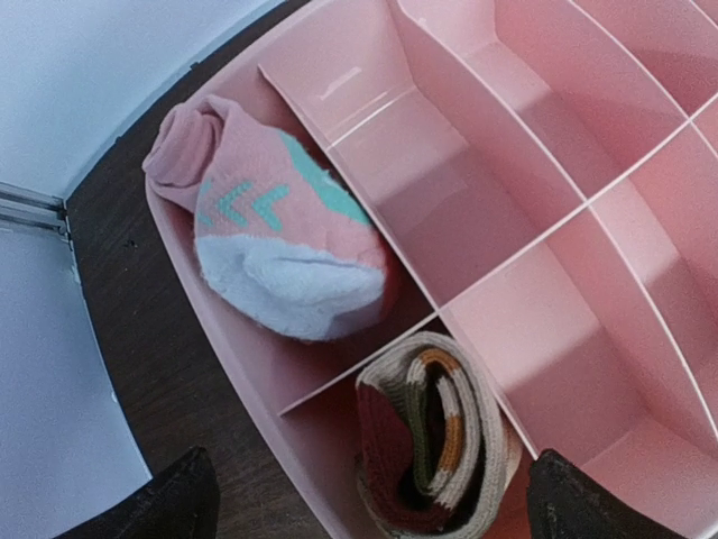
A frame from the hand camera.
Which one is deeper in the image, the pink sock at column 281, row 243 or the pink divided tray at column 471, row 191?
The pink divided tray.

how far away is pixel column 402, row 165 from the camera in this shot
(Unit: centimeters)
About 18.7 cm from the camera.

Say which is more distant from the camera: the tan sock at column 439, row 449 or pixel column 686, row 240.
Pixel column 686, row 240, by depth.

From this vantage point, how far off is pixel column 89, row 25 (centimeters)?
17.5 cm.

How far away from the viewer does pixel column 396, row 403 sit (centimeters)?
It's roughly 10.4 cm from the lens.

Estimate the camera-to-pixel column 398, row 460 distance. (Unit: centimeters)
Depth: 8.9 cm.

